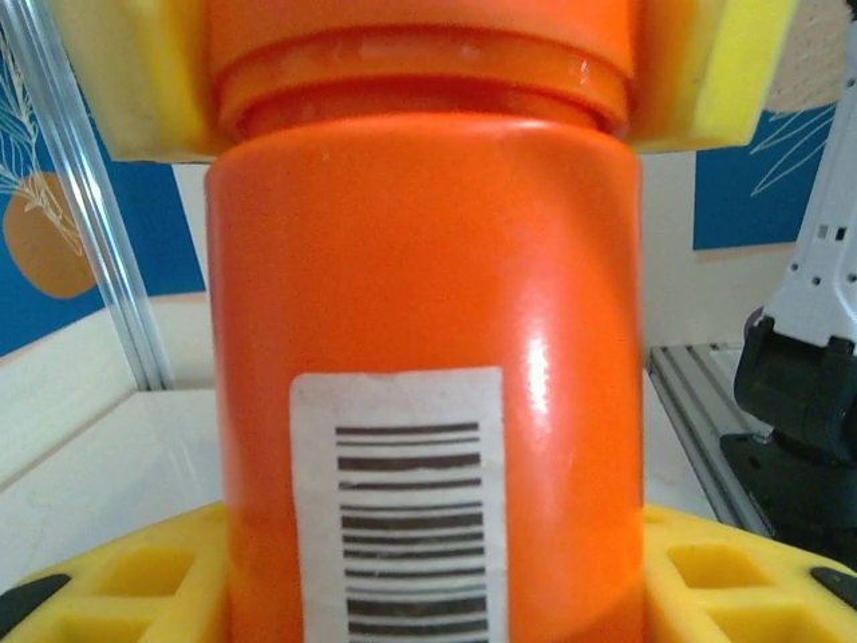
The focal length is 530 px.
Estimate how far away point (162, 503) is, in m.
0.51
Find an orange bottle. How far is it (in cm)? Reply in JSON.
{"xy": [423, 200], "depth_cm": 4.7}
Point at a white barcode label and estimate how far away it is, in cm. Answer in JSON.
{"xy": [399, 462], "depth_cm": 4.9}
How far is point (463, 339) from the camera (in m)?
0.05
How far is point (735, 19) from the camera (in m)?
0.05
